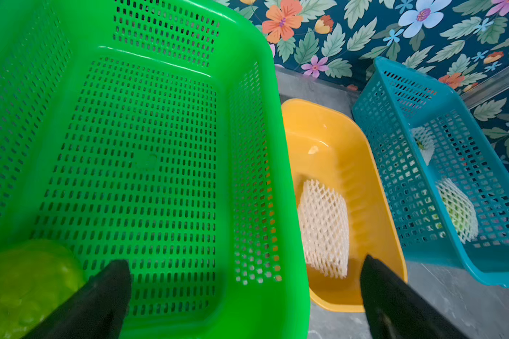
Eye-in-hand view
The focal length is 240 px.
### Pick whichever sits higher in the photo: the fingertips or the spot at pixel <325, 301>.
The fingertips.

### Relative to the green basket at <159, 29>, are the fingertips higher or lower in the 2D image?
Lower.

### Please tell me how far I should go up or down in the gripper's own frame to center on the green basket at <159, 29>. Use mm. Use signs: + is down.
-60

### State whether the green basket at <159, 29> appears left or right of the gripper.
left

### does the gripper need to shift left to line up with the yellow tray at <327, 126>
No.

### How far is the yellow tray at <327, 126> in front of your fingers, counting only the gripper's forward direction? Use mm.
297

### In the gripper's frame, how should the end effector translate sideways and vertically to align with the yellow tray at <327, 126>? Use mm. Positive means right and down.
[127, 80]

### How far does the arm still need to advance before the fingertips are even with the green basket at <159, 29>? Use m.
0.285

